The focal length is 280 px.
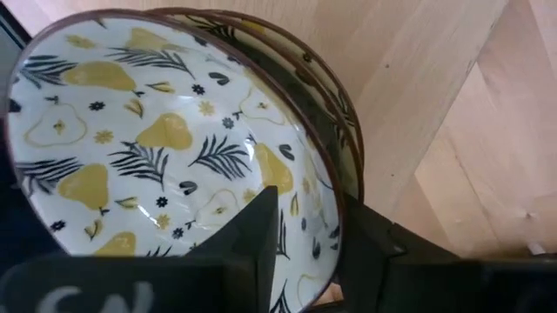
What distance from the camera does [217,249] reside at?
0.061 meters

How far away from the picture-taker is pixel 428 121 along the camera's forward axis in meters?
0.164

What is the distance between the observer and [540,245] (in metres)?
0.316

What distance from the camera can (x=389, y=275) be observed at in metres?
0.060

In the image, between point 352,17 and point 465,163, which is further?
point 465,163

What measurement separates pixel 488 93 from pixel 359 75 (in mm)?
181

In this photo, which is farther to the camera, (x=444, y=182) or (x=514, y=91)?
(x=444, y=182)

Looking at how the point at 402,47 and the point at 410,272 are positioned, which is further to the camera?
the point at 402,47

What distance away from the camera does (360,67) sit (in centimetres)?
16.3

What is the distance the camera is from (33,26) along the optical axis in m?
0.358

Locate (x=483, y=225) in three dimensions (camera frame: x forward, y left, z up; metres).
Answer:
(0.321, -0.234, -0.079)

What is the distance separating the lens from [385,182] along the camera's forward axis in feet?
0.613

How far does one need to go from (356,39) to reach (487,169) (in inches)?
9.29

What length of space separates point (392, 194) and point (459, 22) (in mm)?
106

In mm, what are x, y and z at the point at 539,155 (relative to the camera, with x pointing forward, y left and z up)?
(276, -256, 1)

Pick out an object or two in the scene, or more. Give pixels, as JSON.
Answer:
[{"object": "patterned bowls", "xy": [165, 149]}]

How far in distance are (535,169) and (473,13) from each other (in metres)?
0.233

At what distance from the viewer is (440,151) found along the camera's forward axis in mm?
298
